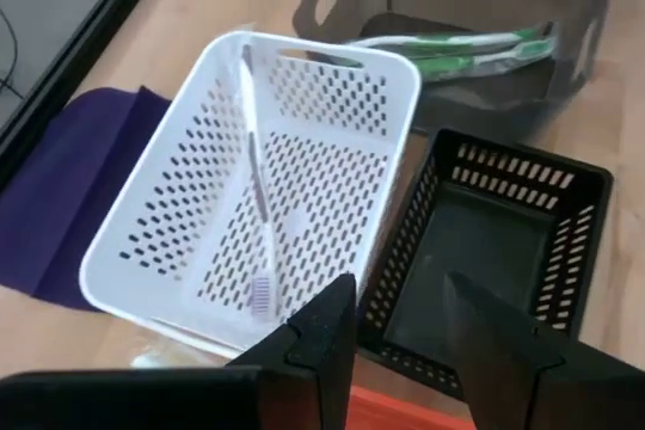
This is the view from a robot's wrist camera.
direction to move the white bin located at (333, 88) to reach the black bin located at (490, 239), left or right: right
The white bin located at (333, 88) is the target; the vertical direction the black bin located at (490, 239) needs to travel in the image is up.
